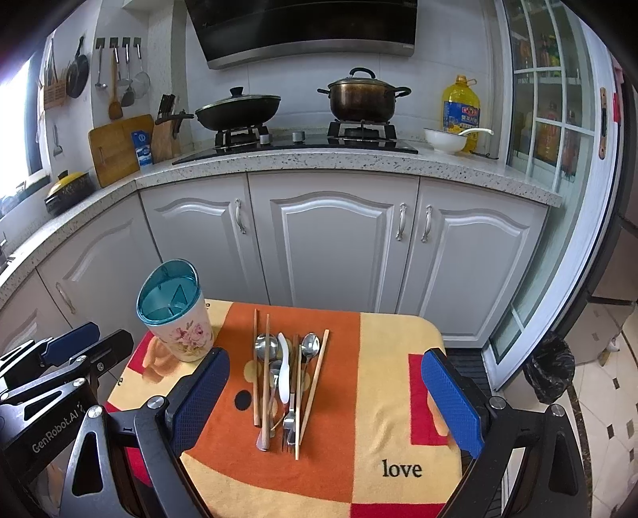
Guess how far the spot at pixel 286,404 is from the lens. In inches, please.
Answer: Roughly 12.8 inches from the viewpoint.
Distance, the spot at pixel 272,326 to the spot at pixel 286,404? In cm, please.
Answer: My estimate is 16.0 centimeters.
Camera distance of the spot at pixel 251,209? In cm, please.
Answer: Looks like 65.6 centimeters.
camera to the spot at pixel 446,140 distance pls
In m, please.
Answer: About 0.591 meters.
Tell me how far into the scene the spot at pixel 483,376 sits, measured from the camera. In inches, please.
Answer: Estimated at 33.6 inches.
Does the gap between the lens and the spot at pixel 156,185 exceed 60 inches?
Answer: no
